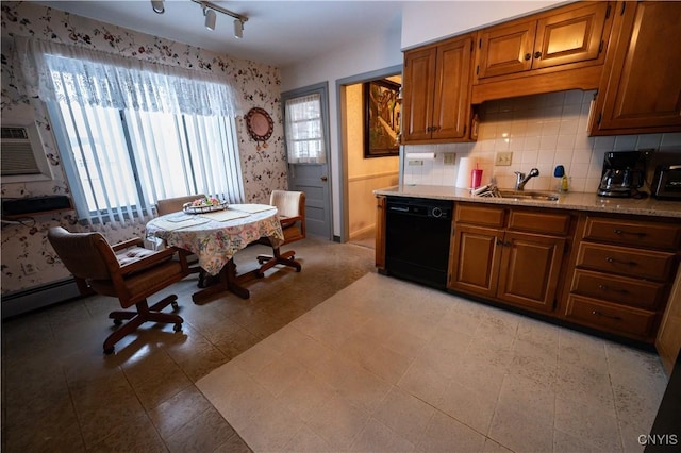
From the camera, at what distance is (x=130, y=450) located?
1217 mm

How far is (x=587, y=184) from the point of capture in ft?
6.86

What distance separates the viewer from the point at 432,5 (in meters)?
2.21

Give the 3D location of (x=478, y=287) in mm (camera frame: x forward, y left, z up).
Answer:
(2234, -1153, -512)

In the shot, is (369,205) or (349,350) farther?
(369,205)

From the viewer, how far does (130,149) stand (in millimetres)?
2766

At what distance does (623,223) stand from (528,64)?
1240mm

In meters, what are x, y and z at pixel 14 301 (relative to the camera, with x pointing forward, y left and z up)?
(2.26, 2.76, -0.63)

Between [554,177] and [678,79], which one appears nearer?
[678,79]

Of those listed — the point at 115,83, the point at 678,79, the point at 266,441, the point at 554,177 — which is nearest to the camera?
the point at 266,441

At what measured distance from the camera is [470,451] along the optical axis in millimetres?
1170

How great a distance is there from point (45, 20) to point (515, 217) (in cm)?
408

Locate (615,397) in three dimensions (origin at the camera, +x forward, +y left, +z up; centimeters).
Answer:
(141, -145, -90)

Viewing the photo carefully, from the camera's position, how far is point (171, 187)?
310 cm

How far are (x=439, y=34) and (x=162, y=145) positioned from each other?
299 cm

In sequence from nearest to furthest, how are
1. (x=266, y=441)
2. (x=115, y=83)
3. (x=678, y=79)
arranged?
(x=266, y=441), (x=678, y=79), (x=115, y=83)

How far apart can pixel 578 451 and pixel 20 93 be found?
4.28 m

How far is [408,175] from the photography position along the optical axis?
3.03 meters

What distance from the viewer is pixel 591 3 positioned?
1.67m

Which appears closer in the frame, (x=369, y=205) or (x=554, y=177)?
(x=554, y=177)

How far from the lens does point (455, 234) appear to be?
2.25 m

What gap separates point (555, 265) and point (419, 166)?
1.54 meters

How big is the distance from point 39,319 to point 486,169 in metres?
4.12
